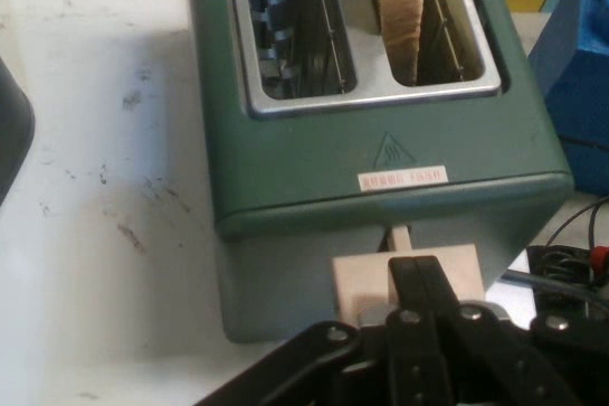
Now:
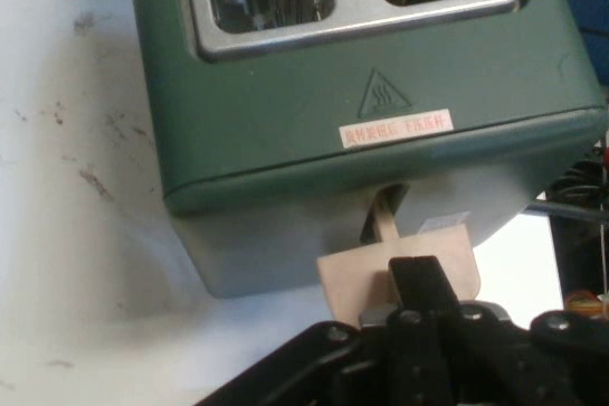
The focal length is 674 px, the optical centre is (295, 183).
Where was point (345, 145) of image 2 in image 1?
[362, 189]
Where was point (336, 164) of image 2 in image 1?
[354, 204]
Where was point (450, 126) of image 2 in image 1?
[446, 179]
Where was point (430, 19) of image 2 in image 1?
[432, 98]
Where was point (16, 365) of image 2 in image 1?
[47, 394]
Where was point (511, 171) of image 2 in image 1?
[495, 223]
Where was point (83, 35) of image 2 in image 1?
[130, 109]
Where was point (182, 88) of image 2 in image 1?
[235, 139]
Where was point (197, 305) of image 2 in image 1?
[214, 350]
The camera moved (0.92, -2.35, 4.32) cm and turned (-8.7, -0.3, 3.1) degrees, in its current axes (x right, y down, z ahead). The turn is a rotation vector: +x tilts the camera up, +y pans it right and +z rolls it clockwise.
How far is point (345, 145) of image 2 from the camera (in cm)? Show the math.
Same point in image 1: (362, 189)
Lens distortion: small
With the camera's turn undone = (362, 189) rotated by (8.7, 0.3, -3.1) degrees = (364, 82)
Disparity in y = 82 - 145 = -63 px
Pixels from centre = 82 - 183 = -101 px
Depth = (focal length × move down - pixels from centre × move ahead) / disparity = (674 × (-2.35) - (-101) × 4.32) / (-63) = (-1583.9 - (-436.32)) / (-63) = -1147.58 / (-63) = 18.2 cm
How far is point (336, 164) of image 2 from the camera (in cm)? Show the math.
Same point in image 1: (354, 204)
Lens distortion: small
With the camera's turn undone = (354, 204) rotated by (8.7, 0.3, -3.1) degrees = (356, 98)
Disparity in y = 98 - 164 = -66 px
Pixels from centre = 98 - 183 = -85 px
Depth = (focal length × move down - pixels from centre × move ahead) / disparity = (674 × (-2.35) - (-85) × 4.32) / (-66) = (-1583.9 - (-367.2)) / (-66) = -1216.7 / (-66) = 18.4 cm
